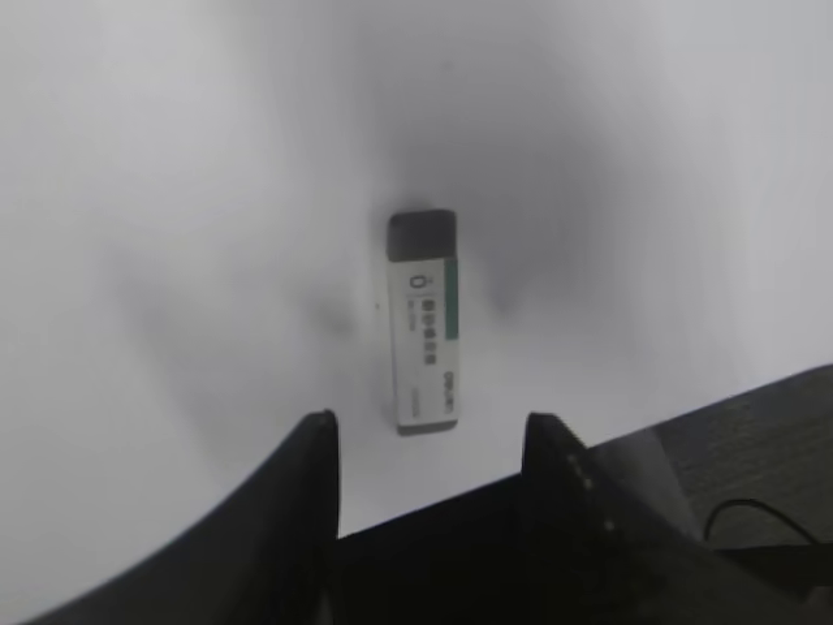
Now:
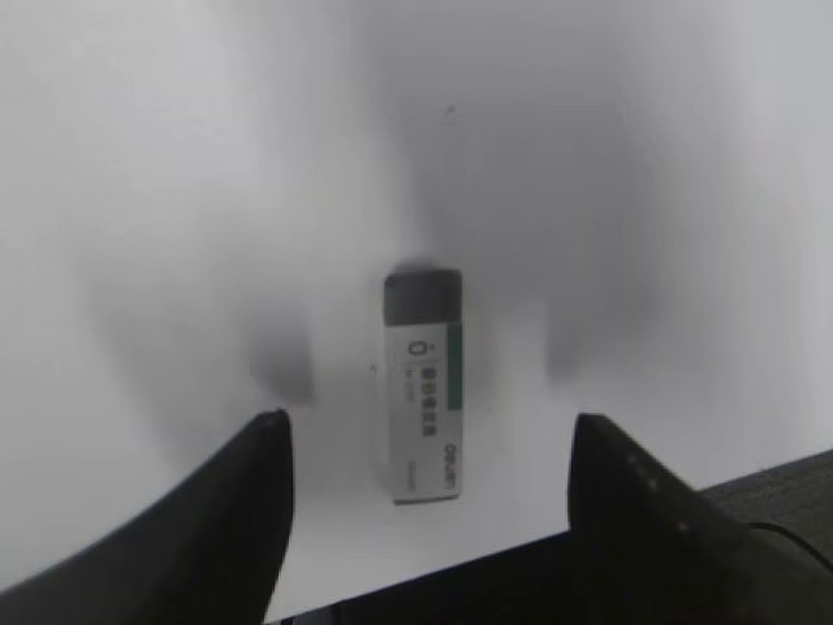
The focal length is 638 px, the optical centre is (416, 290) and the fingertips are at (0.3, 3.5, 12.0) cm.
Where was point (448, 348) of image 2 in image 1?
[445, 282]
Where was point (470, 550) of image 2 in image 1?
[464, 478]
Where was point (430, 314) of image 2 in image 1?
[429, 250]
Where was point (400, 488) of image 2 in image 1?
[405, 415]
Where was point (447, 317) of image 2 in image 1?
[443, 253]
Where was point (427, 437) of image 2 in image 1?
[428, 365]
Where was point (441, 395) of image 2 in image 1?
[440, 325]
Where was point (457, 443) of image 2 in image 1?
[454, 370]
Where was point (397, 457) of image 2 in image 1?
[402, 385]
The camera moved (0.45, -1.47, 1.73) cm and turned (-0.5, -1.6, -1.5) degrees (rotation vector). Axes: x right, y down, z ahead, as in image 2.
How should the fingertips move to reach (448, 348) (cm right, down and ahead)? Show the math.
In image 1: (445, 282)
Lens distortion: small
Corrected for the turn = (445, 282) rotated by (0.5, 1.6, 1.5) degrees = (463, 277)
Shift in y = 277 - 348 = -71 px
Pixels from centre = 277 - 290 = -13 px
Depth = (focal length * move down - pixels from centre * move ahead) / shift = (638 * (-1.47) - (-13) * 1.73) / (-71) = (-937.86 - (-22.49)) / (-71) = -915.37 / (-71) = 12.9 cm
Right of the camera = (x - centre x) * depth / focal length = (448 - 416) * 12.9 / 638 = 0.6 cm
Down from the camera = (y - centre y) * depth / focal length = (348 - 290) * 12.9 / 638 = 1.2 cm
Offset = (right, down, depth) - fingertips = (0.6, 1.2, 12.9) - (0.3, 3.5, 12.0) = (0.3, -2.3, 0.9) cm
Between the fingers? no
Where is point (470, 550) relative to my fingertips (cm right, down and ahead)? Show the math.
In image 1: (464, 478)
Lens distortion: small
Corrected for the turn = (464, 478) rotated by (0.5, 1.6, 1.5) degrees = (477, 474)
Shift in y = 474 - 550 = -76 px
Pixels from centre = 474 - 290 = 184 px
Depth = (focal length * move down - pixels from centre * move ahead) / shift = (638 * (-1.47) - 184 * 1.73) / (-76) = (-937.86 - 318.32) / (-76) = -1256.18 / (-76) = 16.5 cm
Right of the camera = (x - centre x) * depth / focal length = (470 - 416) * 16.5 / 638 = 1.4 cm
Down from the camera = (y - centre y) * depth / focal length = (550 - 290) * 16.5 / 638 = 6.7 cm
Offset = (right, down, depth) - fingertips = (1.4, 6.7, 16.5) - (0.3, 3.5, 12.0) = (1.1, 3.2, 4.5) cm
Between the fingers? no
